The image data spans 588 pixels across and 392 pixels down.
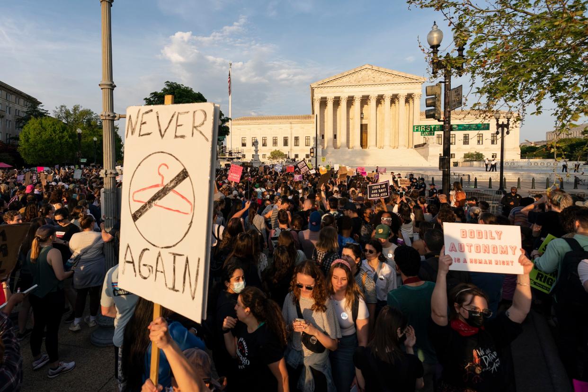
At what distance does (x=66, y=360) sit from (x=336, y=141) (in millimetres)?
69153

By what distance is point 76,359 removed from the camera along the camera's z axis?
393 centimetres

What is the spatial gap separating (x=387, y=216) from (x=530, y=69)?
2.60 meters

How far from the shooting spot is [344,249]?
12.8 ft

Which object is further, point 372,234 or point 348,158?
point 348,158

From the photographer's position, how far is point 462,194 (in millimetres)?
9484

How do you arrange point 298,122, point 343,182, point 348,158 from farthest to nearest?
1. point 298,122
2. point 348,158
3. point 343,182

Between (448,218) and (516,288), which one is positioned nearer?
(516,288)

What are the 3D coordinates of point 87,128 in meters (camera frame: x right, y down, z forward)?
(-36.20, -11.82, 61.44)

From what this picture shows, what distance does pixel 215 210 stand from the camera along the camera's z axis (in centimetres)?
636

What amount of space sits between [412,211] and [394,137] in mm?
64218

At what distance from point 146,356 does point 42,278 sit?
7.83ft

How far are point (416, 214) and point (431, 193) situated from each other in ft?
25.2

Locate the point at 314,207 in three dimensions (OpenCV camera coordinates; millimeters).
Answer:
(402, 232, 7000)

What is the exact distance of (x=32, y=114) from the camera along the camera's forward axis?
6006cm

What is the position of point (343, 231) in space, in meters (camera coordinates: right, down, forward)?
(0.73, 0.53, 5.24)

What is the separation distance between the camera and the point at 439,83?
26.8 ft

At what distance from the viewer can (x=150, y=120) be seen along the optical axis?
1.75 m

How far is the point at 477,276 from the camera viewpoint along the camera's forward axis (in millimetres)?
3674

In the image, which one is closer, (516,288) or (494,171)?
(516,288)

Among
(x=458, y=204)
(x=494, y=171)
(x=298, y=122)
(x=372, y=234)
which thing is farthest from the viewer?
(x=298, y=122)

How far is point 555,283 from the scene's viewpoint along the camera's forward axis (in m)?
3.54

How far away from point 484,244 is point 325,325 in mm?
1407
